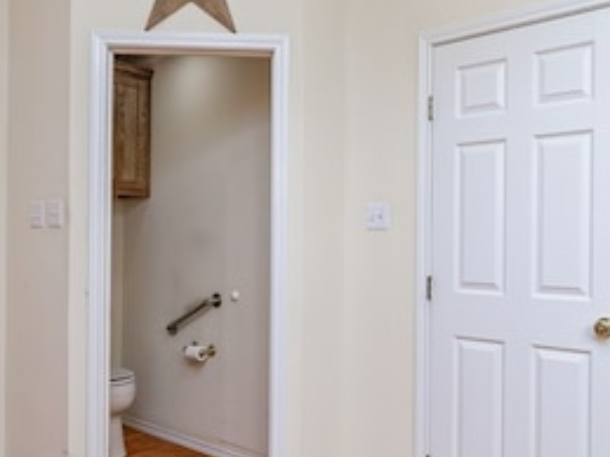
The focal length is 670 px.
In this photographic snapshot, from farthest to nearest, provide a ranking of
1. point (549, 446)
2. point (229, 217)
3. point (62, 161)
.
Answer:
point (229, 217), point (62, 161), point (549, 446)

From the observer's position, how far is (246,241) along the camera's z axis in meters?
3.45

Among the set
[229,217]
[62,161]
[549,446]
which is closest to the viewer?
[549,446]

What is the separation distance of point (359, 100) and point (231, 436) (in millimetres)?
1855

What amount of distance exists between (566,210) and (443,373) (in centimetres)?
79

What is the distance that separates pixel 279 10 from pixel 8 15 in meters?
1.31

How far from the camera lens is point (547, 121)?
2347 millimetres

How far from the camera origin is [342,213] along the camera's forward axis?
2.95 meters

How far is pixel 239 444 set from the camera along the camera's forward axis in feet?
11.3

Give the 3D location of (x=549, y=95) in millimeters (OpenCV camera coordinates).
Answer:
(857, -463, 2348)

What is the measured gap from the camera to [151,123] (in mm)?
3997

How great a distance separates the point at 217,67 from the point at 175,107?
41cm

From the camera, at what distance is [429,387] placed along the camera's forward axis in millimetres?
2664

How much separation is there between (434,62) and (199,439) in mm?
2356

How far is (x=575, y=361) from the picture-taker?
227 cm

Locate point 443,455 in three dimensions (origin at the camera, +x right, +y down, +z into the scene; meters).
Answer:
(0.55, 0.90, 2.61)

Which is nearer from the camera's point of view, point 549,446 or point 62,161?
point 549,446

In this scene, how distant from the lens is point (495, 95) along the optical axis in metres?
2.49

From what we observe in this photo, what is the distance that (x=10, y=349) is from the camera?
120 inches

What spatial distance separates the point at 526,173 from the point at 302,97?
0.95 metres

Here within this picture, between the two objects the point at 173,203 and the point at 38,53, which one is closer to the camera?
the point at 38,53

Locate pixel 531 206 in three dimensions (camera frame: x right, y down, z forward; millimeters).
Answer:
(805, -78, 2379)
